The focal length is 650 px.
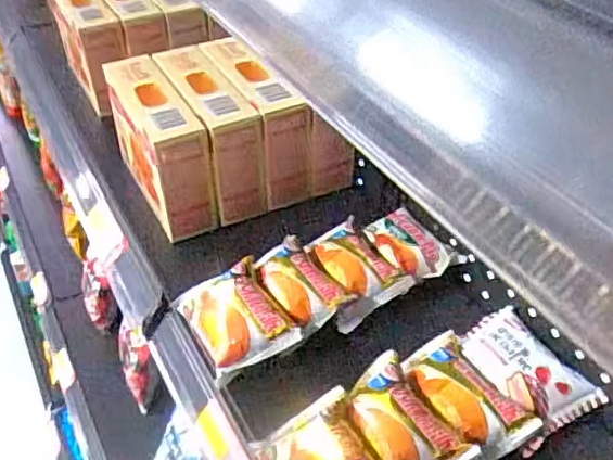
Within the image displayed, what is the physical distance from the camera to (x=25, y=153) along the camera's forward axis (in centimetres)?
180.8

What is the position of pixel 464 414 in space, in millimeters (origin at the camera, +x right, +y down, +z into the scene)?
(109, 127, 449)

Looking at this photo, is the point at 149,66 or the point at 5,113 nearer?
the point at 149,66

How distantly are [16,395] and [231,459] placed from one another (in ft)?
6.38

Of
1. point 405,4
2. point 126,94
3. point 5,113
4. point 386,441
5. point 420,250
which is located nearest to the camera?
point 405,4

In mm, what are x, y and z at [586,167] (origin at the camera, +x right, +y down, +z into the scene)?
(193, -43, 451)

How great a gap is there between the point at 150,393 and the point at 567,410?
773mm

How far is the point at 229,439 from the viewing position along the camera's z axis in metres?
0.48

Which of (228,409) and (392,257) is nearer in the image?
(228,409)

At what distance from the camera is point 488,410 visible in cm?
45.8

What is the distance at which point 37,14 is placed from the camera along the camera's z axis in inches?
41.75

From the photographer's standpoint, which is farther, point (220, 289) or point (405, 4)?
point (220, 289)

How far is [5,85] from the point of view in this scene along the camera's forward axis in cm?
174.6

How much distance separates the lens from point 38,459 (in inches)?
85.08

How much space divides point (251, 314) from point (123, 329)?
25.09 inches

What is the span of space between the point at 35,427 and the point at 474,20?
2.22 meters

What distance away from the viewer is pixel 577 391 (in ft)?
1.57

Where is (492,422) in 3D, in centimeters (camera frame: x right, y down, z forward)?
(12.9, 13.4, 45.4)

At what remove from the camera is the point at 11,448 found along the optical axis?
7.021 ft

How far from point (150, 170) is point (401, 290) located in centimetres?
25.3

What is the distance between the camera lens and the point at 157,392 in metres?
1.08

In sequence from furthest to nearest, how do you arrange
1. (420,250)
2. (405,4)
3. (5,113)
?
(5,113) > (420,250) > (405,4)

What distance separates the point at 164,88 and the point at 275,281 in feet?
0.75
